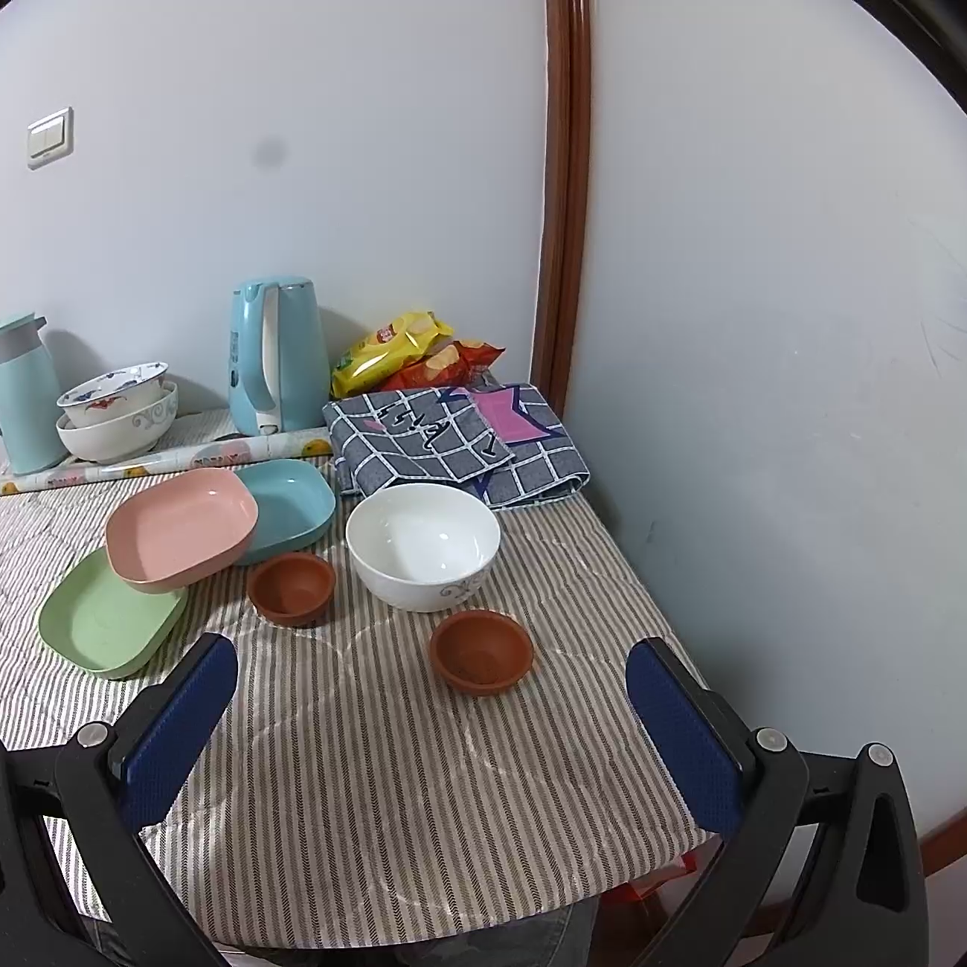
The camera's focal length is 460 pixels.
In standard image coordinates, is the x value of the small brown bowl at [288, 589] less than half the image width?
yes
Suppose a toy car drives from the small brown bowl at [288, 589] straight to the photo's right side. Does it have to cross the middle of the photo?
yes
